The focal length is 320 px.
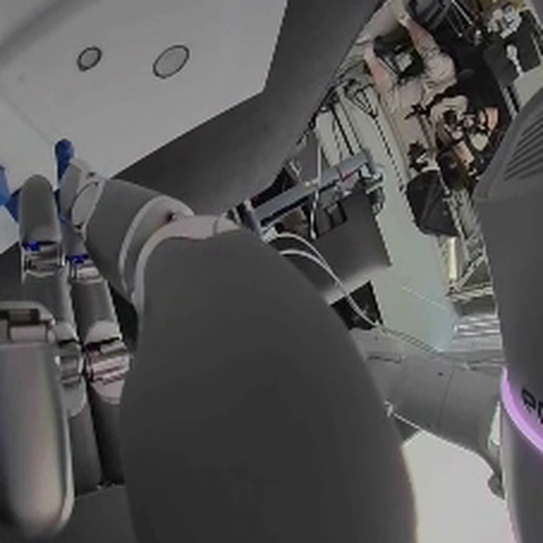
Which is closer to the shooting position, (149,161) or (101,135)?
(101,135)

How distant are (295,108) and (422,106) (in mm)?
2726

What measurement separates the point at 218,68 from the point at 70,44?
112mm

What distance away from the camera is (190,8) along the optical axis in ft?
0.45

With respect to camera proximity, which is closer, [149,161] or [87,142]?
[87,142]

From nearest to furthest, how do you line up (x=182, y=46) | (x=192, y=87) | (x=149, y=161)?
(x=182, y=46) < (x=192, y=87) < (x=149, y=161)

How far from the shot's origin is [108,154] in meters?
0.21

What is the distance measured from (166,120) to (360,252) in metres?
1.39

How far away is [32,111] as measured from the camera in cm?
11.9

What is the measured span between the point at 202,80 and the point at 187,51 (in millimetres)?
38

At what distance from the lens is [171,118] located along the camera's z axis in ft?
0.72

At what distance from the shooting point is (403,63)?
246.5cm

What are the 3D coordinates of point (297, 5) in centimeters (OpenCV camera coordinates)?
(2.7, -13.9, 19.5)

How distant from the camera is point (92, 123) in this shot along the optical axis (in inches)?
6.34

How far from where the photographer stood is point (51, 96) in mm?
121

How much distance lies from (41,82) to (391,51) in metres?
2.91

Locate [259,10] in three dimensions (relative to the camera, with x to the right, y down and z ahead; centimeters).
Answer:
(0.1, -12.3, 17.4)

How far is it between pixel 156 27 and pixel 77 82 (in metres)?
0.04

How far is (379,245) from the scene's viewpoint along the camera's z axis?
1517 mm

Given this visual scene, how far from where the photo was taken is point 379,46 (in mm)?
2426

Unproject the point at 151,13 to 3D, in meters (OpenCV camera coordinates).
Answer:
(-0.046, -0.095, 0.122)

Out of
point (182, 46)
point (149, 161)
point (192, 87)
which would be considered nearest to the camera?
point (182, 46)
